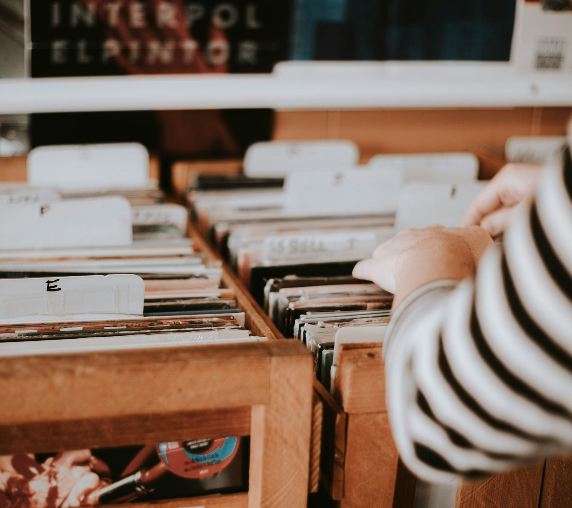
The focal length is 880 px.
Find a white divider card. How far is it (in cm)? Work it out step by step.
Pixel: (89, 167)
Endpoints: (27, 167), (147, 165)
Apparent size = sqrt((147 - 27)**2 + (167 - 165)**2) = 120 px
Actual size ~ 15.0 cm
Depth = focal length * actual size / apparent size = 880 * 15.0 / 120 = 110.0 cm
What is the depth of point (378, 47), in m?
1.183
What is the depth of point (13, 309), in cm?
66.8
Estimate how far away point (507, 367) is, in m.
0.508
